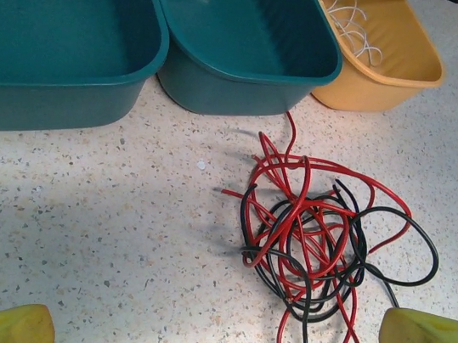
Report fingertip-to-dark teal bin near x=245, y=57 range. Report lengths in inches. Roughly is fine.
Answer: 12 inches
Relative to the gripper, is the orange bin near x=409, y=67 on the left? Write 1 for yes and 0 for no.
Answer: 0
If the end effector travels 20 inches straight along where it's pointed, does it stop short of the orange bin near x=409, y=67? Write 1 for yes and 0 for no.
Answer: 0
From what the wrist cam shows, up or down to be dead-on the orange bin near x=409, y=67?
Answer: Up
